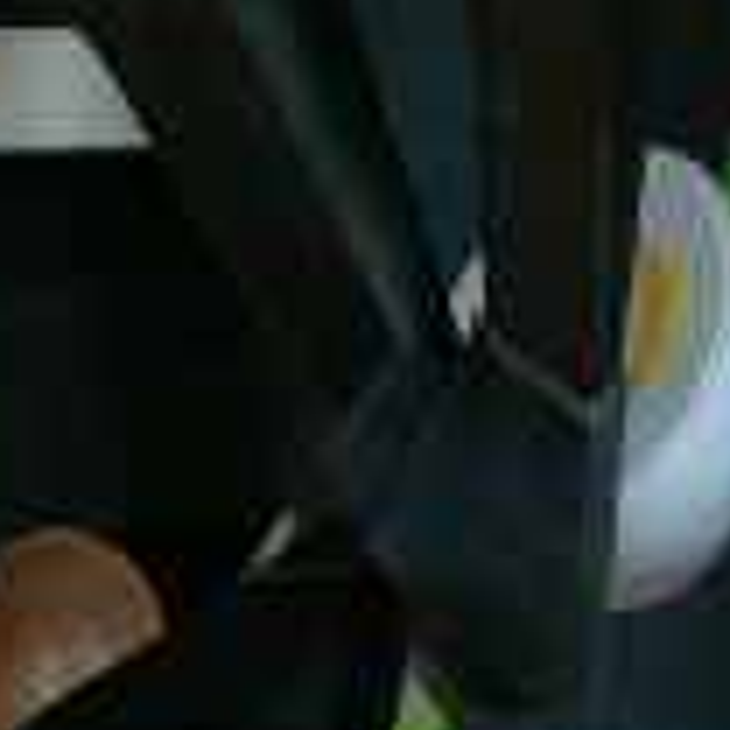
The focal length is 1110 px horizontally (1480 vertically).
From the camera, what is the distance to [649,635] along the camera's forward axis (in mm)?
271

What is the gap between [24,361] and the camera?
0.264 meters

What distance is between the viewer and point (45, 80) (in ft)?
0.844

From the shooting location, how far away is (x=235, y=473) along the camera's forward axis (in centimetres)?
26.4

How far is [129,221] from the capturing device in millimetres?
272

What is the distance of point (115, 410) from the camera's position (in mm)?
264

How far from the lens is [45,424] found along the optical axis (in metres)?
0.262

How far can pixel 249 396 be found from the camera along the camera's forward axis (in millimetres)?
268
